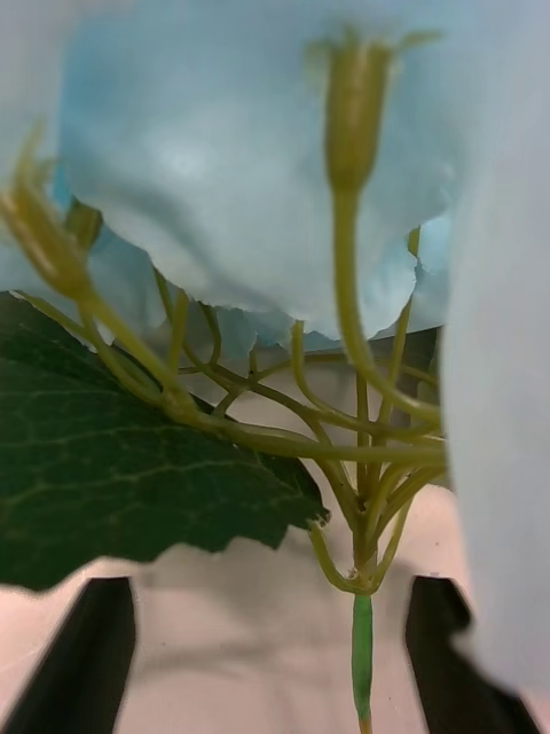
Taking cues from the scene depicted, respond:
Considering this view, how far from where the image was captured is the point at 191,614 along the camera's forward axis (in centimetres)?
12.0

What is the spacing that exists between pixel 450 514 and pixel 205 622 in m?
0.07

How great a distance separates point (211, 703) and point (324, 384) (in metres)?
0.10

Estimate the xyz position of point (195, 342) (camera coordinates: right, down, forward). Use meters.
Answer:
(-0.018, -0.006, 0.103)

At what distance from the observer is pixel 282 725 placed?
128 mm

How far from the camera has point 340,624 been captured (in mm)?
123

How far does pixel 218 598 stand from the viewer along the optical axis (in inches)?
4.69

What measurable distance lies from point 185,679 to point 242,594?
31 mm

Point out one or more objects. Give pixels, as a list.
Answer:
- thin green stem (362, 643)
- broad green leaf (102, 469)
- blue petals (230, 172)

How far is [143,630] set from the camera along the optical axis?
120 millimetres

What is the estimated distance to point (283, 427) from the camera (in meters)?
0.11

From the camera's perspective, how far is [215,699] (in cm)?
12.5

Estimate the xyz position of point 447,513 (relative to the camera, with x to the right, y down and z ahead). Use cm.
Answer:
(4.6, 3.9, 11.8)

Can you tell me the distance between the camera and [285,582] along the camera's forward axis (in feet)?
0.39

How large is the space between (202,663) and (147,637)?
0.02m
